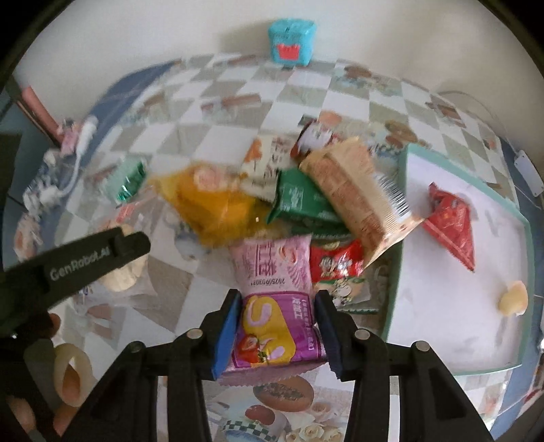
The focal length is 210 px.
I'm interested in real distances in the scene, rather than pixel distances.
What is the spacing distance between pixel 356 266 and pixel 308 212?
5.5 cm

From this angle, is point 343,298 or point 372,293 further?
point 372,293

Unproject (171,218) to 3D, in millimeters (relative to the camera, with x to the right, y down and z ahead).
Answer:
(-111, -23, 203)

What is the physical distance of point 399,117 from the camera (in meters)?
0.237

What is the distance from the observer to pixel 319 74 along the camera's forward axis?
0.276m

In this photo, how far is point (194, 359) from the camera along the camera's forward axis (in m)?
0.064

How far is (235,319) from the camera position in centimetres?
9.8

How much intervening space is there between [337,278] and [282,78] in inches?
12.79

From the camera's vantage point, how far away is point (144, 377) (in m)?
0.054

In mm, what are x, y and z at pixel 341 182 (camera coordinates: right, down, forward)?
(48, -43, 145)

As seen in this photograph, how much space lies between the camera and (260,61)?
0.304 meters

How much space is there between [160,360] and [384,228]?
146mm

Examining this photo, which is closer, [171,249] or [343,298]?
[343,298]

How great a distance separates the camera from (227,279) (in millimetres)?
181

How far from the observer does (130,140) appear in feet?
0.831

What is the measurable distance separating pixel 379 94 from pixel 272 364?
15.33 inches

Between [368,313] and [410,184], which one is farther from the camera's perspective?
[410,184]
